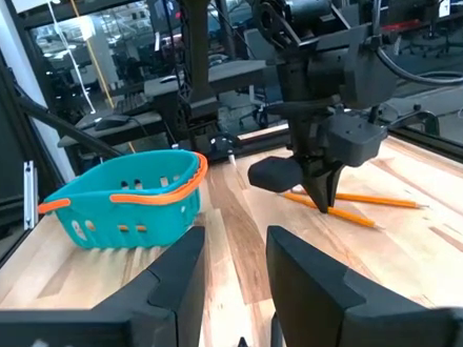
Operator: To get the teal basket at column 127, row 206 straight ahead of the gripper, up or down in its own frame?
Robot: down
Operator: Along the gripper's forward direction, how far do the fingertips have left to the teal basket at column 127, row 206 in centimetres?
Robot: 32.4
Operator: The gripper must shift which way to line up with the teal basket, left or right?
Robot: left
